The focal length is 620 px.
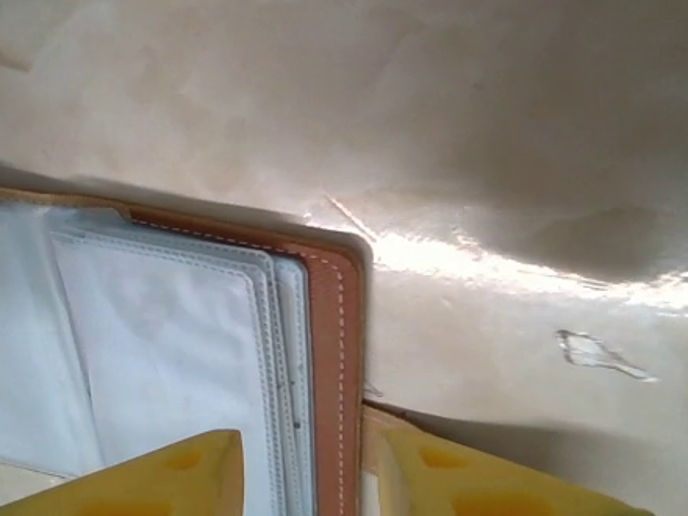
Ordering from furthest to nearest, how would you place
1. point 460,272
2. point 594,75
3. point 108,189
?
point 108,189 > point 460,272 > point 594,75

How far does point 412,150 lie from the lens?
112mm

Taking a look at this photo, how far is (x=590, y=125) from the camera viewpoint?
9.9cm

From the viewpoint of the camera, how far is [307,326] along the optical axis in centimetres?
13.4

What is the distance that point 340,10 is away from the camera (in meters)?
0.10

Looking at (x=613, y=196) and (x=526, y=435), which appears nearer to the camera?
(x=613, y=196)

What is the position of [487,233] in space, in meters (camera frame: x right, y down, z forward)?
(0.026, -0.005, 0.115)

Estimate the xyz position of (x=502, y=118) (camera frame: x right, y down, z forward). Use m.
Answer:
(0.027, -0.024, 0.104)

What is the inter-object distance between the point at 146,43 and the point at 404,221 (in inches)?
2.52

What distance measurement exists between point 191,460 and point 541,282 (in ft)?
0.23

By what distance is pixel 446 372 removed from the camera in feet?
0.44

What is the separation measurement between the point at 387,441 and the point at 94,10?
0.339ft

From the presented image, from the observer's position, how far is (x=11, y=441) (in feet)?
0.64

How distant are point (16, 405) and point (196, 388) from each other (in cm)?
7.4

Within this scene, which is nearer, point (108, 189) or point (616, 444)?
point (616, 444)

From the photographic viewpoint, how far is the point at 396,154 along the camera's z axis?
11.4cm

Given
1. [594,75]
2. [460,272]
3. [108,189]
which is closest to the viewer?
[594,75]

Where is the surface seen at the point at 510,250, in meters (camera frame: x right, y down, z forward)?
(0.030, -0.001, 0.115)

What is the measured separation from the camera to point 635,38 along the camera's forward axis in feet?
0.30

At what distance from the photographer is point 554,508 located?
0.07 m

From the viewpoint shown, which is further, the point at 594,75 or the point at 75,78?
the point at 75,78

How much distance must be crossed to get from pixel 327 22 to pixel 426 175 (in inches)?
1.29

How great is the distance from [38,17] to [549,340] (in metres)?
0.13
